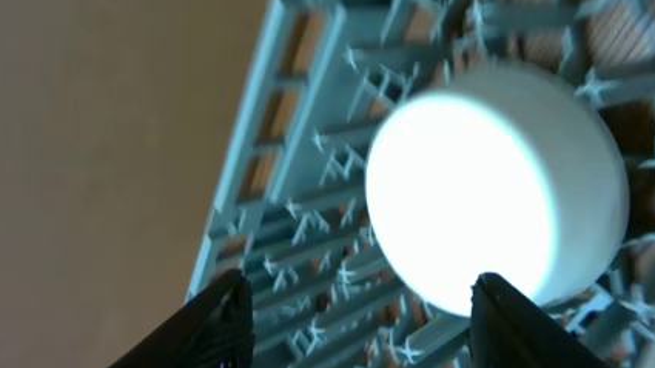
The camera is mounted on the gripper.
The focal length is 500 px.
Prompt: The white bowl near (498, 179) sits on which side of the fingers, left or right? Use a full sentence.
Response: Compared with the jaws, the white bowl near (498, 179) is off to the right.

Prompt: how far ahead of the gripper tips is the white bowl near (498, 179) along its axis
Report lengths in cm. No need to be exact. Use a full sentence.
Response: Measured along the approach axis, the fingertips are short of the white bowl near (498, 179) by 9 centimetres.

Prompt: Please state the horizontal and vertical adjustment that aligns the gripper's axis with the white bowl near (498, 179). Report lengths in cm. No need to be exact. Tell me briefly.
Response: You'd move 5 centimetres right and 3 centimetres down.

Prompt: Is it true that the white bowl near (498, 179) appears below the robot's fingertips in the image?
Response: No.

